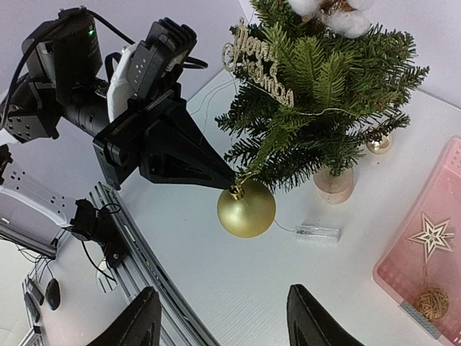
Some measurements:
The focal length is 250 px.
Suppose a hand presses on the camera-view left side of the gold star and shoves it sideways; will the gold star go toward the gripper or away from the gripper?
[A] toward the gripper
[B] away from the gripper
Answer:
B
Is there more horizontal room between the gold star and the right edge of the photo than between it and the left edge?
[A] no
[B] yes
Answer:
A
